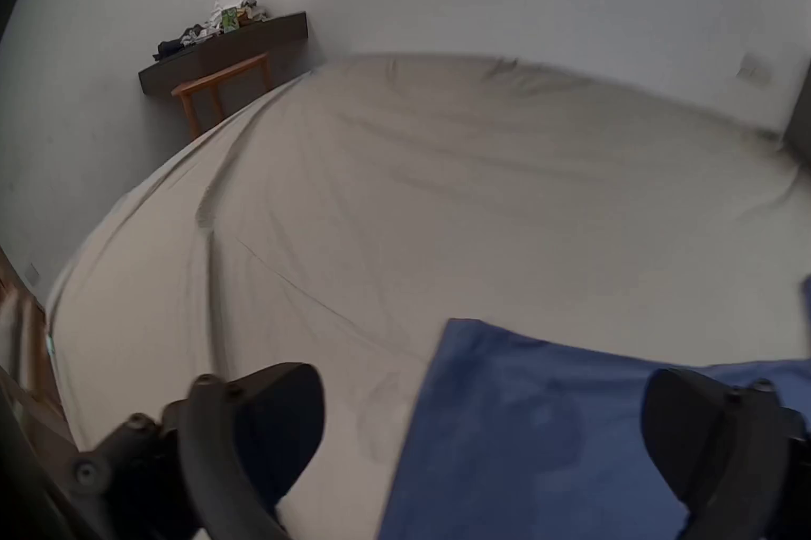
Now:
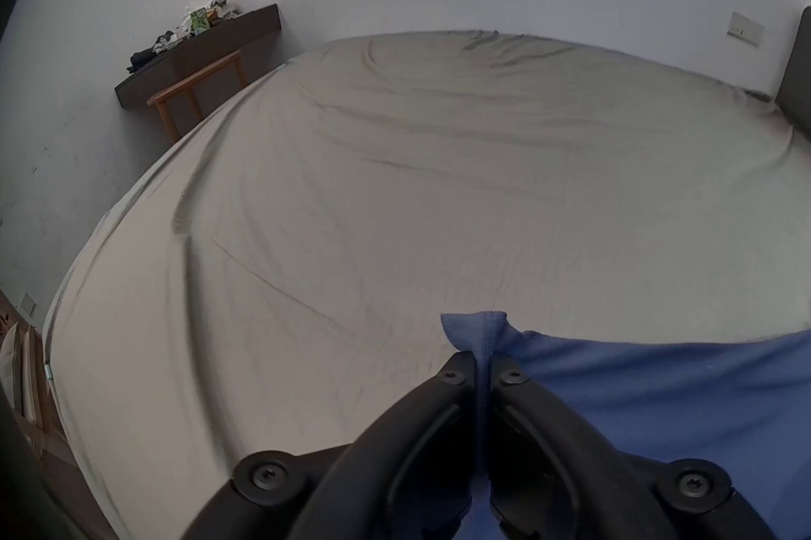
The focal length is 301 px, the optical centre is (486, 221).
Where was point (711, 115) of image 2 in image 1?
[717, 153]
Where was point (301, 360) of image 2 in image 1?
[320, 357]
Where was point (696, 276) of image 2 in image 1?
[690, 306]
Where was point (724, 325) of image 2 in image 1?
[713, 351]
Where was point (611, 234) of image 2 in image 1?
[613, 263]
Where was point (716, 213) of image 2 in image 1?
[713, 248]
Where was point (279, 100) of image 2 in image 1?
[304, 109]
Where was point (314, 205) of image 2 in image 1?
[338, 215]
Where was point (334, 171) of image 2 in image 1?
[359, 184]
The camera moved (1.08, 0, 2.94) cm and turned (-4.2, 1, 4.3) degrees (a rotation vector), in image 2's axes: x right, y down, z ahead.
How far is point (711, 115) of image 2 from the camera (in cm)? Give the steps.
Match in image 1: (717, 153)
Lens distortion: too large to triangulate
Estimated depth ≈ 60.0 cm
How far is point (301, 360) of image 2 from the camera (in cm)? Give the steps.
Match in image 1: (320, 357)
Lens distortion: too large to triangulate
Estimated depth ≈ 21.0 cm
